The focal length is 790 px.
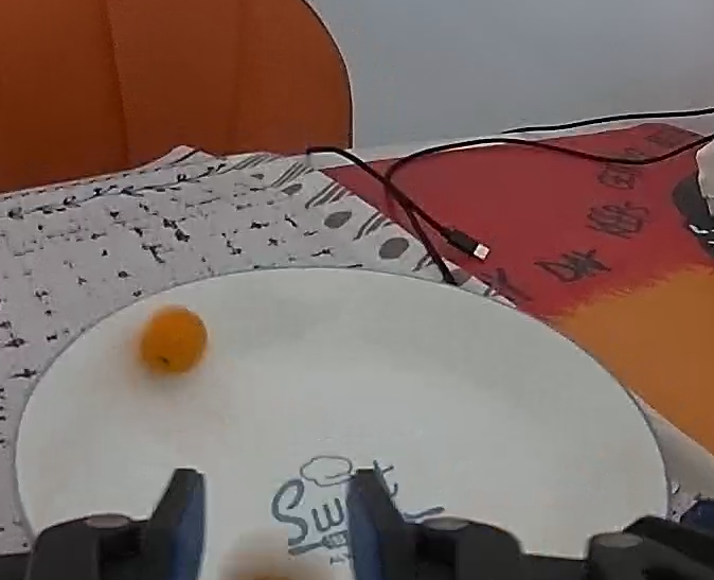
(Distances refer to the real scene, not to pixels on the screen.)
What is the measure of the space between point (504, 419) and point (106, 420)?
0.14 m

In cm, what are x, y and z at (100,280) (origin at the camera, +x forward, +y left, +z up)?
(37.5, 12.6, 0.5)

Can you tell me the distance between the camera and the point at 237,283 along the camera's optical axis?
0.32 m

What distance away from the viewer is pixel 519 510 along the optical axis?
0.26 metres

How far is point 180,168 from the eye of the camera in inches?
20.56

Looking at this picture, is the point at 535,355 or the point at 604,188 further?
the point at 604,188

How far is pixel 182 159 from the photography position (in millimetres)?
560

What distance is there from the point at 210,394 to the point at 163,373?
0.063 ft

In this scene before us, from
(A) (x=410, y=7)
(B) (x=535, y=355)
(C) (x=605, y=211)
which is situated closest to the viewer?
(B) (x=535, y=355)

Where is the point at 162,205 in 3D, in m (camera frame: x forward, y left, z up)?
(0.466, 0.117, 0.052)

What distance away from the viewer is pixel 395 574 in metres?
0.10

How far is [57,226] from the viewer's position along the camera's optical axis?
16.96 inches

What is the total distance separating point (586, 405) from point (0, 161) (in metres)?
0.55

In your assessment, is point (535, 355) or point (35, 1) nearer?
point (535, 355)

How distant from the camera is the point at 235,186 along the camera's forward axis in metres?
0.49

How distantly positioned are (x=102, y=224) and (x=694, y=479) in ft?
1.09

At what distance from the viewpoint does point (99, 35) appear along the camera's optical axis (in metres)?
0.73

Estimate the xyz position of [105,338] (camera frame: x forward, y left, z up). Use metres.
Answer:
(0.274, 0.090, -0.018)

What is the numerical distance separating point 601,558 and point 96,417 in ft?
0.64

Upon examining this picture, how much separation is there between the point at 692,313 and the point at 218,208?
0.929ft

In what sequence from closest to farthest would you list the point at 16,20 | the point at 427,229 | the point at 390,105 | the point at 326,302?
the point at 326,302 < the point at 427,229 < the point at 16,20 < the point at 390,105

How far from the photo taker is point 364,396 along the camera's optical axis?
11.95 inches
